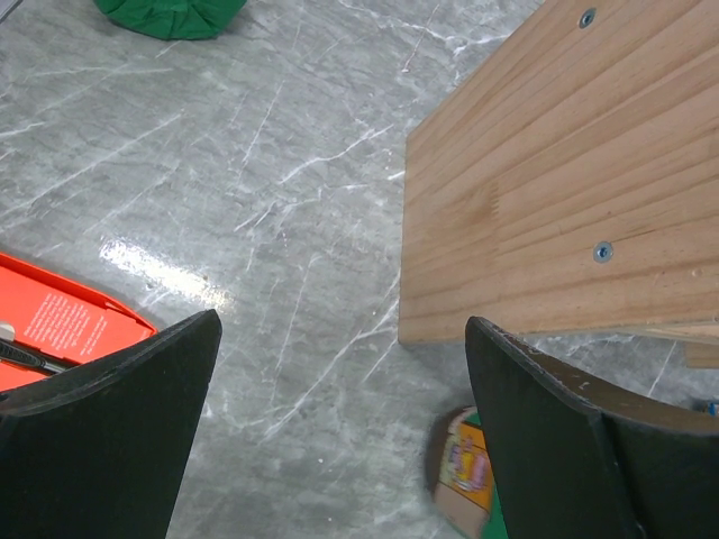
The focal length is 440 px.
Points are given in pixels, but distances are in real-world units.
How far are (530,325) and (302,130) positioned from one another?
0.257 meters

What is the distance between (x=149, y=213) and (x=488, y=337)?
28.9 centimetres

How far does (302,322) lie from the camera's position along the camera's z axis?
0.357m

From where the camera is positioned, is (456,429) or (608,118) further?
(456,429)

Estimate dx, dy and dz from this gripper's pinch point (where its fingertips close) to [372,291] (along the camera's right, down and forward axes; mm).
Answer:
(18, -1, 236)

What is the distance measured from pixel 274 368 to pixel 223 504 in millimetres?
101

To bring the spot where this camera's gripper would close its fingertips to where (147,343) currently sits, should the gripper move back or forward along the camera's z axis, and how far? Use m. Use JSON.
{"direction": "back", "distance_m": 0.037}

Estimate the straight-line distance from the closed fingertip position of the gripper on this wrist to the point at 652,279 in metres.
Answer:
0.131

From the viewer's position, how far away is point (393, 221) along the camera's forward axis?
406 mm

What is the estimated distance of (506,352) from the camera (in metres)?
0.109

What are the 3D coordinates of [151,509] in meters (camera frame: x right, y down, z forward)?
(-0.049, 0.056, 0.102)

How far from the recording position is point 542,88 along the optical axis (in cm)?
25.7

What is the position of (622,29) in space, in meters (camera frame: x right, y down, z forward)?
(0.128, -0.117, 0.210)

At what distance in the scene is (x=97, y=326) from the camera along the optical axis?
0.291m

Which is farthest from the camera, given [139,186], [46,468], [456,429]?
[456,429]

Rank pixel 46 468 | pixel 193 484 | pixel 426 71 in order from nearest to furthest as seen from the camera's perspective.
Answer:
pixel 46 468
pixel 193 484
pixel 426 71

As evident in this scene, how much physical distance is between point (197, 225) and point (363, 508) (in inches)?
10.22

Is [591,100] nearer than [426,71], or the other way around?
[591,100]

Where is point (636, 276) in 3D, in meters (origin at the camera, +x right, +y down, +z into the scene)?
(0.119, 0.002, 0.186)

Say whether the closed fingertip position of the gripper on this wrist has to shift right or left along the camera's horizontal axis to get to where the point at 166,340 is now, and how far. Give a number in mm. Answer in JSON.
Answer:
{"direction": "left", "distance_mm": 44}

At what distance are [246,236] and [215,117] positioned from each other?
0.338ft

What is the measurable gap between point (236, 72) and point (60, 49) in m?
0.129

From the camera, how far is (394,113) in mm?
428

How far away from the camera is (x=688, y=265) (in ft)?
0.546

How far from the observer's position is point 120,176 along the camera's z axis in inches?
12.83

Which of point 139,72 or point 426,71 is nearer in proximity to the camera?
point 139,72

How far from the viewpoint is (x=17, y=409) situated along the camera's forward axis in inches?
2.67
